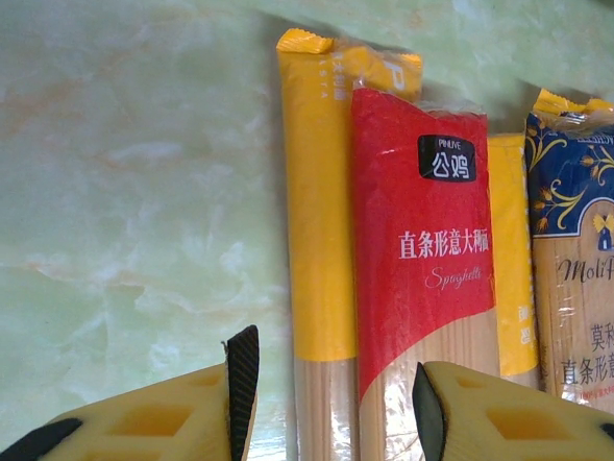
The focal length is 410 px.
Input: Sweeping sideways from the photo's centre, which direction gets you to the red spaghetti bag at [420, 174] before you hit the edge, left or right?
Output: right
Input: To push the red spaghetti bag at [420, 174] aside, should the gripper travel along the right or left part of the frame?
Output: right
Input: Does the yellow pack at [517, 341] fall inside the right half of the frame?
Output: yes
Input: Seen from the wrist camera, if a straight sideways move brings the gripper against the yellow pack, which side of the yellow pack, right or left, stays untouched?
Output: right
